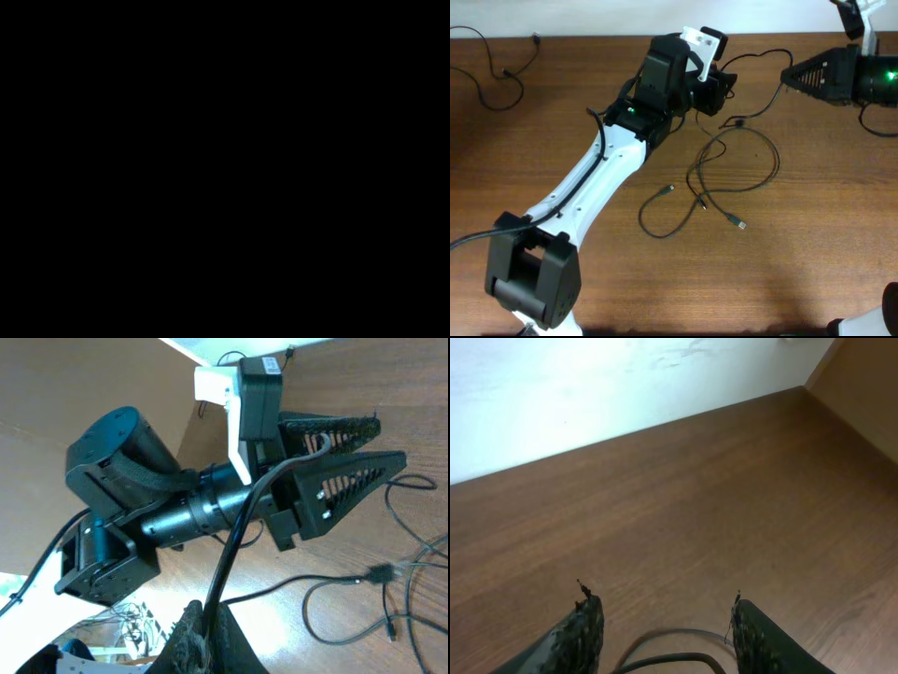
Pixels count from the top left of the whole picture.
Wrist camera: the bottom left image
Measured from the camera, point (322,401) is 61.1 cm away.
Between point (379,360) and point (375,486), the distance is 43.2 cm.
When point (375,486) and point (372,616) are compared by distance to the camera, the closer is point (375,486).
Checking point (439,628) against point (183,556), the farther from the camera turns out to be point (183,556).
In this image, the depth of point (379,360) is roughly 53.6 cm.
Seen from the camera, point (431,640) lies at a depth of 38.1 cm.
